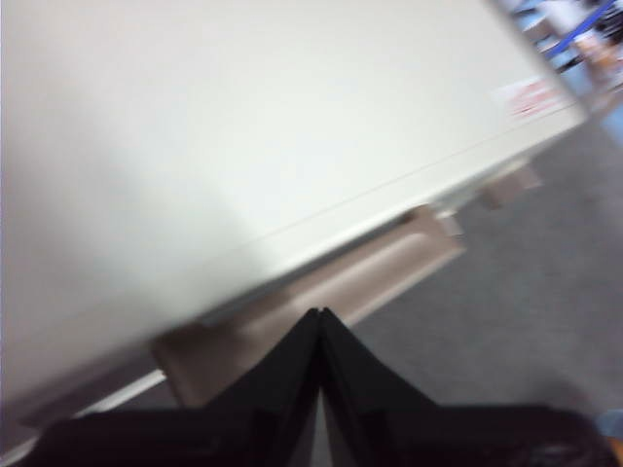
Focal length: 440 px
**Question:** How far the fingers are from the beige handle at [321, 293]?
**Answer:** ~4.8 cm

